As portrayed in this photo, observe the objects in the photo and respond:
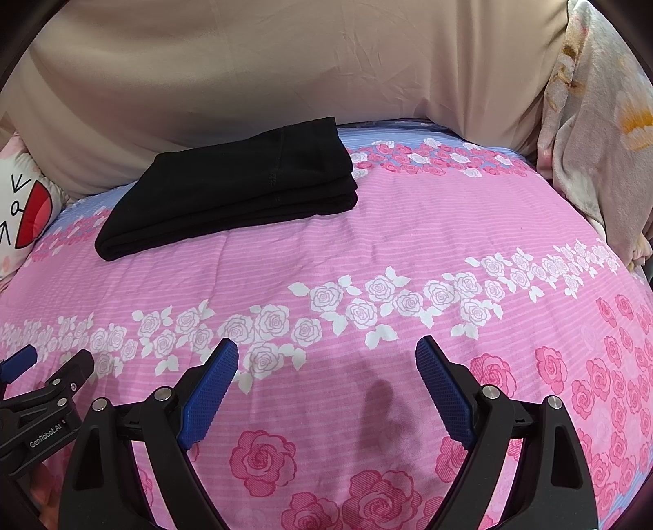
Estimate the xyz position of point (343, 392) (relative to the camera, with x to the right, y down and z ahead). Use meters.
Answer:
(0.008, 0.063, 0.127)

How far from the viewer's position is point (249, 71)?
261 millimetres

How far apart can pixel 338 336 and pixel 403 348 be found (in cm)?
4.0

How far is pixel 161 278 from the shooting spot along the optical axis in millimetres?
185

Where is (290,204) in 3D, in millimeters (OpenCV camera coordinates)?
(-32, -60, 210)

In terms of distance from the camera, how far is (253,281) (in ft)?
0.602

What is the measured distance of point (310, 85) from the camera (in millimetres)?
300

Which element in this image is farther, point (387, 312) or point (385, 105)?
point (385, 105)

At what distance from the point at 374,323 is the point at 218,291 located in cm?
11.5

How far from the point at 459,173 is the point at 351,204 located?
0.649ft

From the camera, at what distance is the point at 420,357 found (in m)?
0.107

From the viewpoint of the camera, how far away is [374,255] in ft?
0.651

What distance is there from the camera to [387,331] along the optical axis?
6.00 inches

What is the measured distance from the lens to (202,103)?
11.40 inches

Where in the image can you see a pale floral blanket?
(591, 142)

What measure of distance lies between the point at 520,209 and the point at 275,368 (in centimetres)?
32.8

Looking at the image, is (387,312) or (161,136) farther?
(161,136)

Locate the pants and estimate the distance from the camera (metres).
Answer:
(236,191), 0.184 metres

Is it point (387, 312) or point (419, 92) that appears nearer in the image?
point (387, 312)
